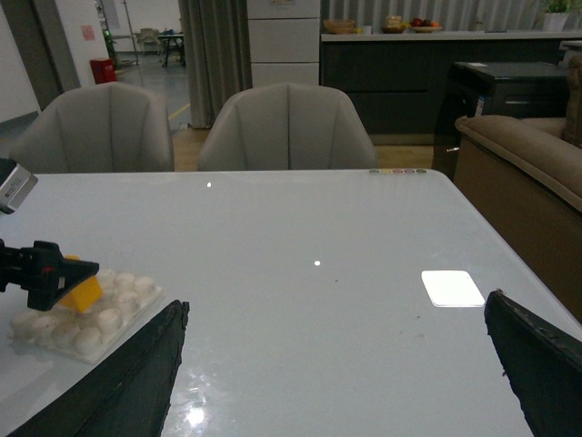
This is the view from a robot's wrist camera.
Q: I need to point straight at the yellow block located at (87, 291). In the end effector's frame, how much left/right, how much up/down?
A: 24.1 centimeters left; 20.3 centimeters down
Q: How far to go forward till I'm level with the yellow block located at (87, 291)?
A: 23.8 centimeters
